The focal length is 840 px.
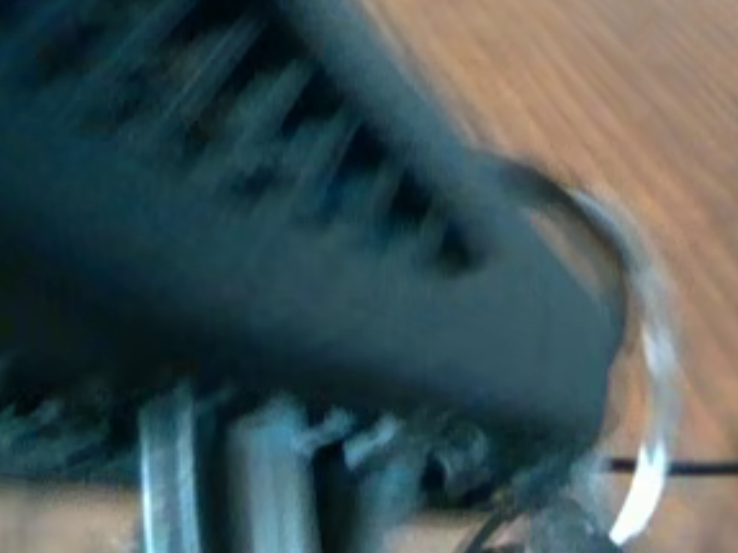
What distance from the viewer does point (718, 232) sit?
1.002ft

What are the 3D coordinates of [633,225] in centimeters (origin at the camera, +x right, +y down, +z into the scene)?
(10.1, -2.0, 32.1)

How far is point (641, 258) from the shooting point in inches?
12.35

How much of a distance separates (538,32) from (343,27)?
1.123ft

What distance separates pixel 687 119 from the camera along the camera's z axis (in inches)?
13.05

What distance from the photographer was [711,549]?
0.26 metres

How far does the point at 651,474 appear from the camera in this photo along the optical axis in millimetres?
278

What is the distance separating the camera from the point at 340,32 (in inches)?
2.46

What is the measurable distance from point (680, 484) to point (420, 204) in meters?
0.24

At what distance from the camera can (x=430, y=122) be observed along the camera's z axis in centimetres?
6.5

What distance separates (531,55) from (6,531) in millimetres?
323

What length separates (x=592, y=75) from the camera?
0.36m

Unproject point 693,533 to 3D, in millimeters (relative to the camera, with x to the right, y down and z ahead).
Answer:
(103, 82, 266)

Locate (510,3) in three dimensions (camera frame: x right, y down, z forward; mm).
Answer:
(67, -130, 396)

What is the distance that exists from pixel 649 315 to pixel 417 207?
0.26 metres

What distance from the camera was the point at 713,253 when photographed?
30.3cm
